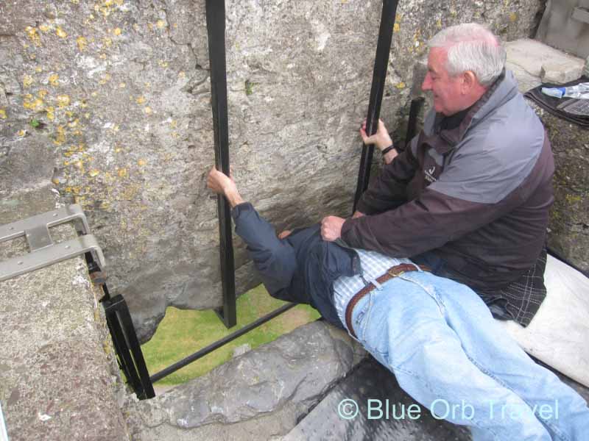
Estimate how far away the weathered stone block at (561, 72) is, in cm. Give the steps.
Endpoints: (539, 74), (582, 71)
Physical size ≈ 24.3 cm
Size in the image = √((582 − 539)² + (74 − 71)²) = 43 px
Focal length ≈ 470 px
Depth = focal length × physical size / size in the image = 470 × 24.3 / 43 = 265.6 cm
